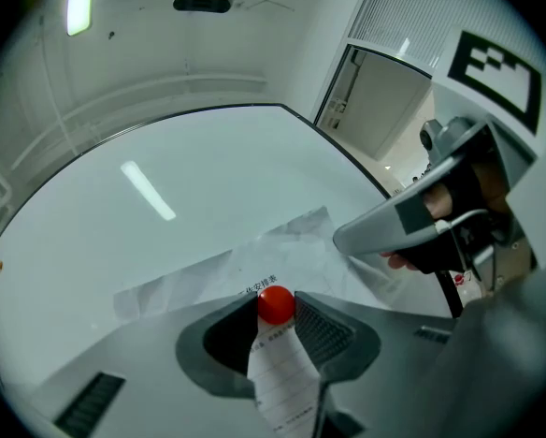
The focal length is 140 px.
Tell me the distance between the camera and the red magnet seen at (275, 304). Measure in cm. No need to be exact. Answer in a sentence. The depth of the red magnet seen at (275, 304) is 9 cm.
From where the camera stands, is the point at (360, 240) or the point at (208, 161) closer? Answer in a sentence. Of the point at (208, 161) and the point at (360, 240), the one nearer the lens is the point at (360, 240).
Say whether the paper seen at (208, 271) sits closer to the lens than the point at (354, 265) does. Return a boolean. True
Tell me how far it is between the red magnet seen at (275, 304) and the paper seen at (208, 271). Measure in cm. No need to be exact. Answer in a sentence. The red magnet seen at (275, 304) and the paper seen at (208, 271) sit about 6 cm from each other.
